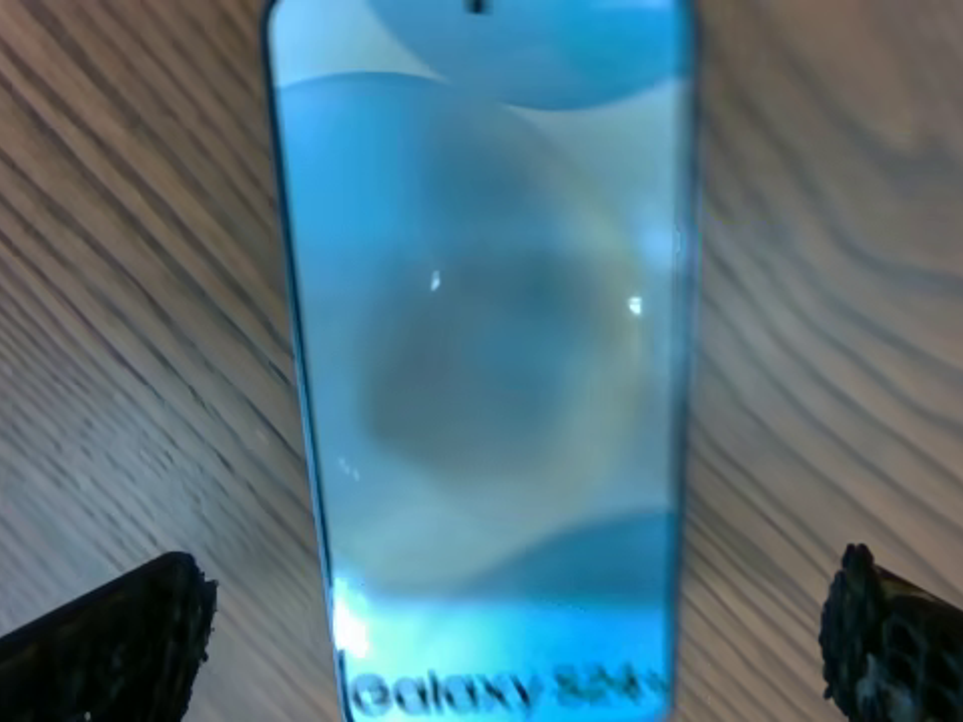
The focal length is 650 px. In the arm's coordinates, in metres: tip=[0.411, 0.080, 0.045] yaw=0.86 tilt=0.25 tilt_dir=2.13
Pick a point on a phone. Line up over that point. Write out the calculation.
Phone: at (482, 119)
Spot straight below the gripper: (508, 482)
Error right in the image ≈ -0.005 m
Error up in the image ≈ 0.071 m
Image right, in the arm's axes = (cos(yaw), sin(yaw)) = (cos(0.86), sin(0.86)) = (0.652, 0.758)
Image up, in the arm's axes = (-sin(yaw), cos(yaw)) = (-0.758, 0.652)
Move = error right · image right + error up · image up = -0.005 · (0.652, 0.758) + 0.071 · (-0.758, 0.652) = (-0.057, 0.043) m
New position = tip + move = (0.411, 0.080) + (-0.057, 0.043) = (0.354, 0.123) m
Distance to move = √((-0.057)² + 0.043²) = 0.071 m
Already lined up (within 0.02 m)? 0.071 ≥ 0.02, so no
